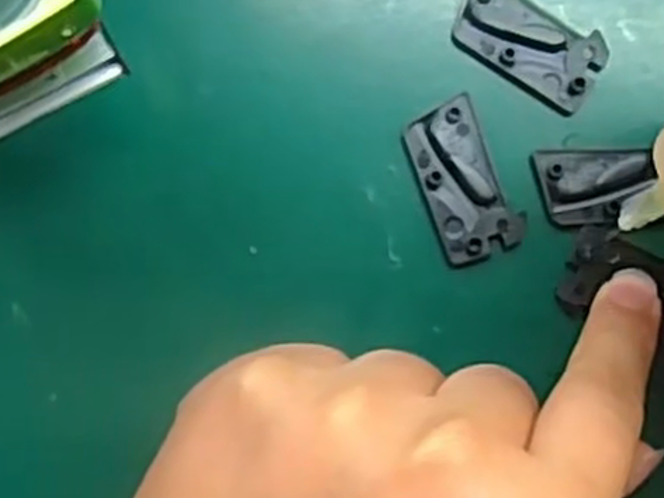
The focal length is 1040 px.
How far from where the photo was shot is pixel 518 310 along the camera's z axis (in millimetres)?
220

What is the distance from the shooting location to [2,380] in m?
0.22

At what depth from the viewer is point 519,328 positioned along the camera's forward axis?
22.0 centimetres

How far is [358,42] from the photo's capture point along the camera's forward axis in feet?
0.73

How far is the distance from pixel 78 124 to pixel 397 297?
0.252 ft

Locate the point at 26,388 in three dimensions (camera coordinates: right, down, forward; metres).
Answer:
(-0.062, 0.029, 0.217)

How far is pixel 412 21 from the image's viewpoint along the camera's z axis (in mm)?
224

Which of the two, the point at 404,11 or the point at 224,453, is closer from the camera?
the point at 224,453

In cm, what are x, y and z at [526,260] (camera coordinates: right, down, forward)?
(4.2, 0.3, 22.0)

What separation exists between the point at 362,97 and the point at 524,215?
43 mm

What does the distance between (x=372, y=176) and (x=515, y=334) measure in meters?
0.04

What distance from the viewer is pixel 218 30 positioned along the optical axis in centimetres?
22.4

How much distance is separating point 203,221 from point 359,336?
4.1 cm

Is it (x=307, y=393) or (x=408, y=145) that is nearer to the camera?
(x=307, y=393)

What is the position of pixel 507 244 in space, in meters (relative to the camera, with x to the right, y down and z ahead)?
(0.037, -0.001, 0.220)

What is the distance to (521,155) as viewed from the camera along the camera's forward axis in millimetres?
222

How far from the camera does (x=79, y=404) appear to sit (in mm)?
218

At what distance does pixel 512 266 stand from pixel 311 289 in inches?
1.70

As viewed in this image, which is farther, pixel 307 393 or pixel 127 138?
pixel 127 138

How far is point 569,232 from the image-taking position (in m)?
0.22
